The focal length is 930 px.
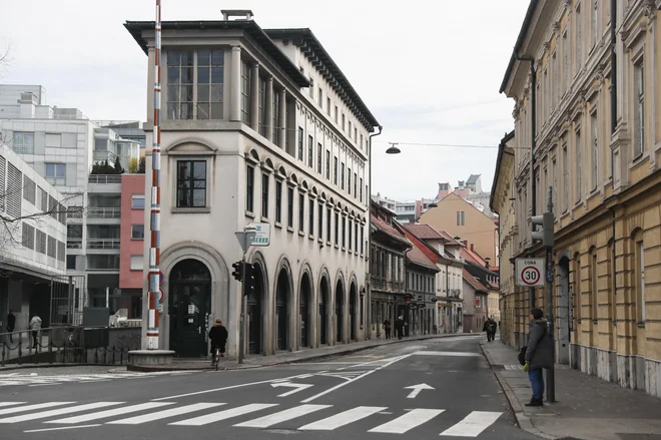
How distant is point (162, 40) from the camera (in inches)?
1347

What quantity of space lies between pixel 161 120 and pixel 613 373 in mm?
19081

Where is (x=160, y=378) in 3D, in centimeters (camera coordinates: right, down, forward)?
(-431, 402, 2369)

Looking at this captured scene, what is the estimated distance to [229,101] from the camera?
34.3m

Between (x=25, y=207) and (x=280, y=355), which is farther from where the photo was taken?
(x=25, y=207)

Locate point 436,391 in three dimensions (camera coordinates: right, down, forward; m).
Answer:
(2.26, 3.67, 19.97)

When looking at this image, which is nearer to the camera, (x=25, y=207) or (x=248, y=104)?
(x=248, y=104)

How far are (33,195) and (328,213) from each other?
23412mm

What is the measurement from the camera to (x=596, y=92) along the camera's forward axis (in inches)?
938

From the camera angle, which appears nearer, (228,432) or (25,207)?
(228,432)

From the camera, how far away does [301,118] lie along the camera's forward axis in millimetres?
44219

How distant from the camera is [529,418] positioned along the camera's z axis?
14188 mm

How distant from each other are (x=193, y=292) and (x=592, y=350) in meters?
15.0

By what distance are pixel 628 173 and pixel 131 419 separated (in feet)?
39.8

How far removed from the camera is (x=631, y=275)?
2020 centimetres

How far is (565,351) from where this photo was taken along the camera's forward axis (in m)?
30.2

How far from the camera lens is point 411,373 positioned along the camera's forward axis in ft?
86.1

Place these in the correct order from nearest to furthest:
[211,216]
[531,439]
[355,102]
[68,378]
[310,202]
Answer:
[531,439]
[68,378]
[211,216]
[310,202]
[355,102]

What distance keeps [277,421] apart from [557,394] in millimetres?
7207

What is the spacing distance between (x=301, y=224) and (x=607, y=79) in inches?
931

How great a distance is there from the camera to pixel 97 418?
13.7 m

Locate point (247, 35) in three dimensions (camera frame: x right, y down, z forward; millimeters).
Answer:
(-3075, -6858, 34688)

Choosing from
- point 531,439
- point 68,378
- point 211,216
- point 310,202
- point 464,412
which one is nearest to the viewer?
point 531,439
